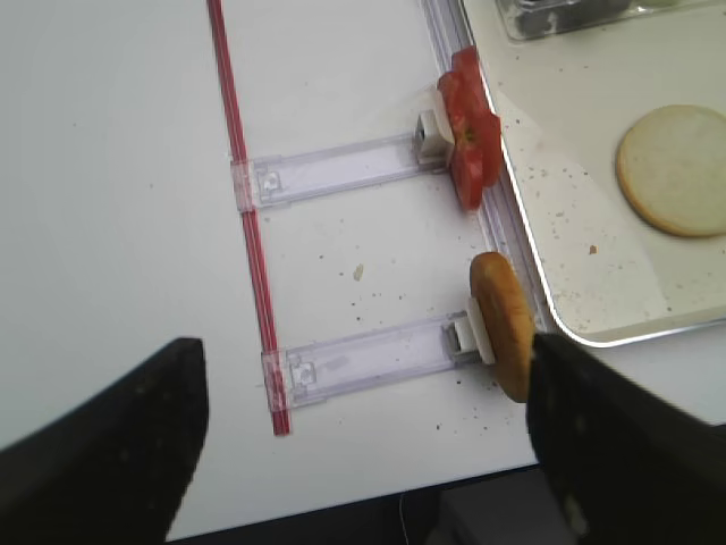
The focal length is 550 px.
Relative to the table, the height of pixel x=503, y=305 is 3 inches.
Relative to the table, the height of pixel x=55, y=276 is 0 inches.
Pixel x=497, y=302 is 3 inches above the table.
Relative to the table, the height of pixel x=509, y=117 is 0 inches.
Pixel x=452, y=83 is 2 inches above the table.
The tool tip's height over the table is 10 inches.
